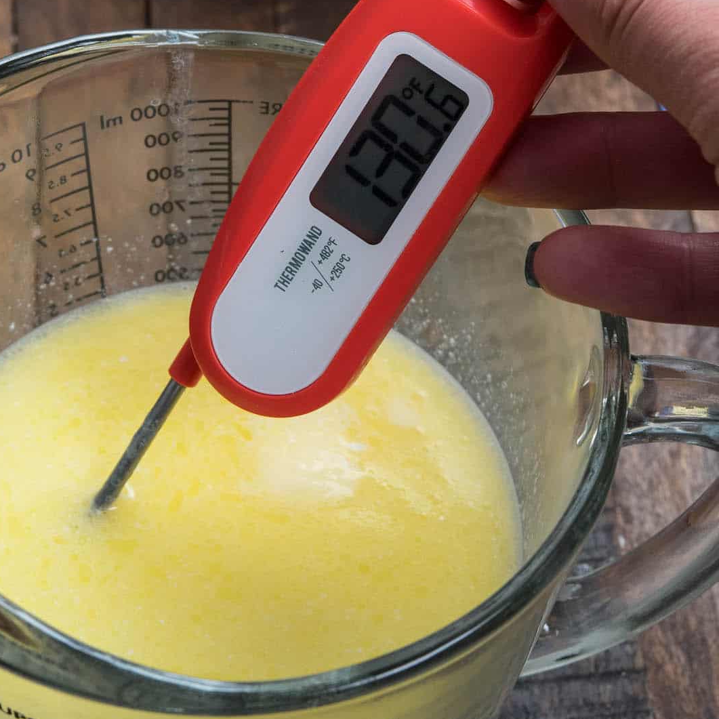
Prompt: Looking at this photo, what's the depth of the white thermometer label? No need to be exact. Spell it out.
Response: forty-three centimetres

Prompt: So how far is the temperature reading 130.6 seen at column 388, row 150 from the spot at pixel column 699, row 631? No need to be exact. Spell it out.
Response: eighteen centimetres

Prompt: Depth-wise, how much farther is the spot at pixel column 507, row 334 than the spot at pixel column 527, row 56? No need to be exact. Spell it out.
Response: ten centimetres

Prompt: What distance is the temperature reading 130.6 from the camera at? No need to be exact. Spell it out.
Response: forty-two centimetres

Prompt: Roughly how far is the white thermometer label seen at column 347, row 214 from the spot at pixel column 507, row 334 in the actual scene? No need to be exact. Spell it out.
Response: ten centimetres

Prompt: i need the depth for the spot at pixel column 699, row 631
No need to be exact. Spell it out.
Response: fifty-three centimetres

